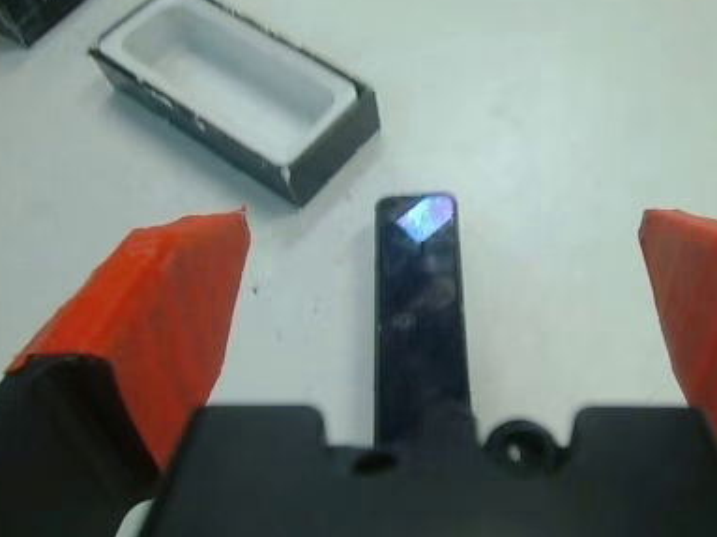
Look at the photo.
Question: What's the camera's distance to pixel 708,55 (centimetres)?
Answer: The distance from the camera to pixel 708,55 is 20.0 cm.

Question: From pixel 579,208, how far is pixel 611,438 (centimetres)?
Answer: Measured point to point, pixel 579,208 and pixel 611,438 are 14.6 cm apart.

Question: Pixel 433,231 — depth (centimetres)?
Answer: From where the picture was taken, pixel 433,231 is about 17.2 cm away.

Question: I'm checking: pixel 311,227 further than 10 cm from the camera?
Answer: Yes.

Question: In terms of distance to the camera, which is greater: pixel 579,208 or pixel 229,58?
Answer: Looking at pixel 579,208 and pixel 229,58, the one further back is pixel 229,58.

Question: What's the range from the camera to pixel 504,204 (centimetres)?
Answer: Pixel 504,204 has a depth from the camera of 19.0 cm.

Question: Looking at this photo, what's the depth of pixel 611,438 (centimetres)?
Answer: From the lens, pixel 611,438 is about 5.3 cm away.

